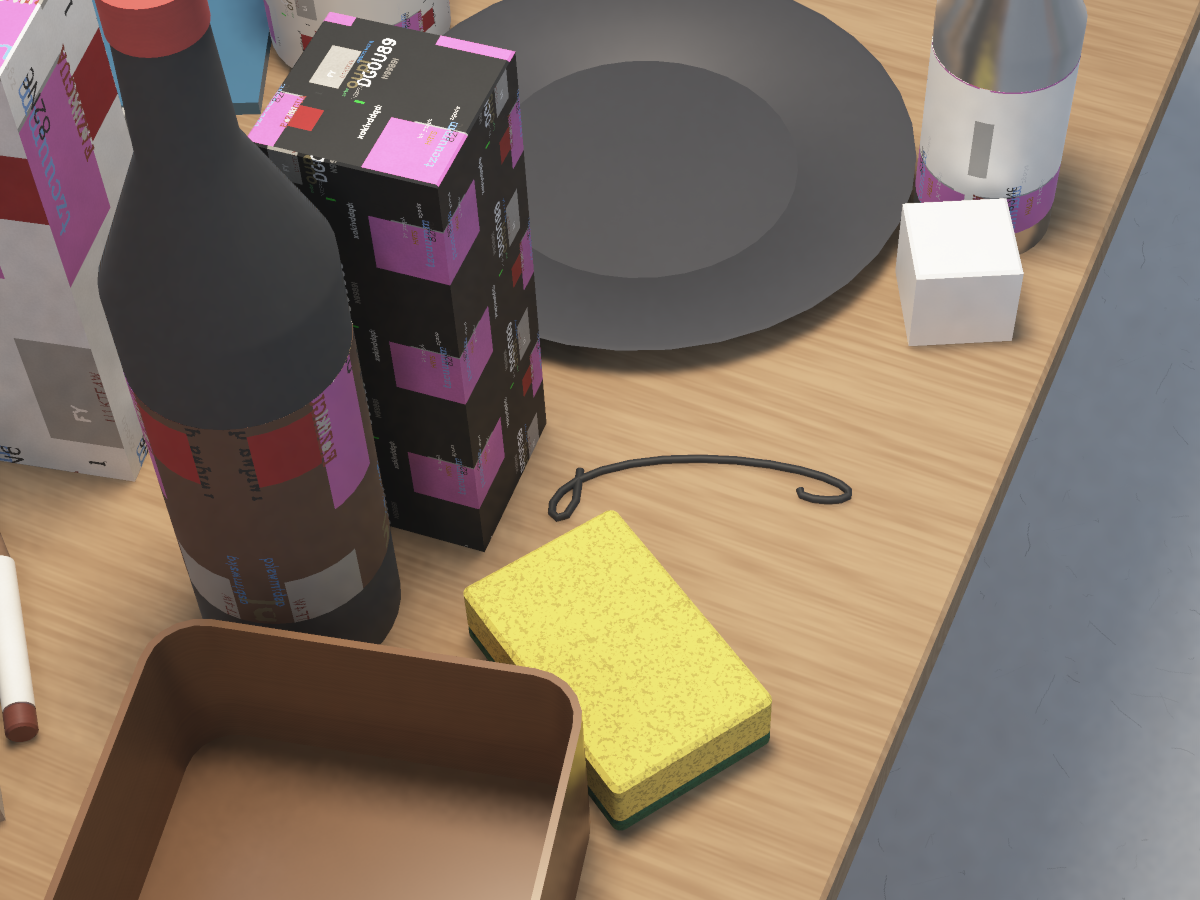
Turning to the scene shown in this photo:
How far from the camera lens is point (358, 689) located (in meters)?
0.732

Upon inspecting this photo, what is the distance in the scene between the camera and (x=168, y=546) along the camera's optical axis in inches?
32.78

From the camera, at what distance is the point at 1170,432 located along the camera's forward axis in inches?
64.75

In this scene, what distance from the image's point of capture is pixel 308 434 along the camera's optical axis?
0.689 m

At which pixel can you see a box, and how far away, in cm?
[425, 257], 70.0 cm

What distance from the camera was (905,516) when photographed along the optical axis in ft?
2.723

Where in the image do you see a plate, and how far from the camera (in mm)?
(696, 163), 951 mm

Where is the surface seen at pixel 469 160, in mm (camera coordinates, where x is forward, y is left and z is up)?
(694, 43, 95)

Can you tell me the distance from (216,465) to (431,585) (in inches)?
5.87

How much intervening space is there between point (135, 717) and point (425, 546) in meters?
0.158

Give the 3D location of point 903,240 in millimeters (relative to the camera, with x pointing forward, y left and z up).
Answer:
(881, -126, 87)

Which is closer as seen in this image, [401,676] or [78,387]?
[401,676]

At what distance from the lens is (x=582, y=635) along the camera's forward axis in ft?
2.510

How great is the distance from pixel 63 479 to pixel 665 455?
0.797 ft

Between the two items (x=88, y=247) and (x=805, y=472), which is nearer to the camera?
(x=88, y=247)

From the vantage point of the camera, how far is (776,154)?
95.3cm

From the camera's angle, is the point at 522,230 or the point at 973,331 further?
the point at 973,331

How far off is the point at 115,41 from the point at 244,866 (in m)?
0.302

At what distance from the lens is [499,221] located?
29.13 inches
